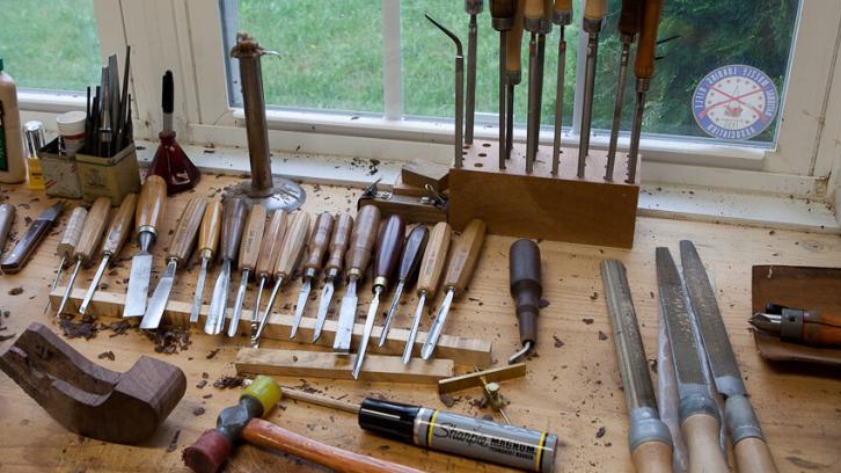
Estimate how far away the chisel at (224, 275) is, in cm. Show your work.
Opposite edges: (237, 197), (216, 334)
True span ≈ 18.2 cm
Span in pixels = √((237 − 216)² + (334 − 197)²) = 139 px
Focal length ≈ 850 px
Depth = focal length × true span / span in pixels = 850 × 18.2 / 139 = 111.3 cm
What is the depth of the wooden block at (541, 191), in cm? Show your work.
Opposite edges: (448, 179), (639, 201)
True span ≈ 25.8 cm
Span in pixels = √((639 − 448)² + (201 − 179)²) = 192 px
Depth = focal length × true span / span in pixels = 850 × 25.8 / 192 = 114.2 cm
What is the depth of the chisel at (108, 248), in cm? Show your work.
Opposite edges: (133, 195), (82, 315)
True span ≈ 18.0 cm
Span in pixels = √((133 − 82)² + (315 − 195)²) = 130 px
Depth = focal length × true span / span in pixels = 850 × 18.0 / 130 = 117.7 cm
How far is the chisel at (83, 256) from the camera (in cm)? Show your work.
Opposite edges: (104, 198), (60, 315)
True span ≈ 17.1 cm
Span in pixels = √((104 − 60)² + (315 − 198)²) = 125 px
Depth = focal length × true span / span in pixels = 850 × 17.1 / 125 = 116.3 cm
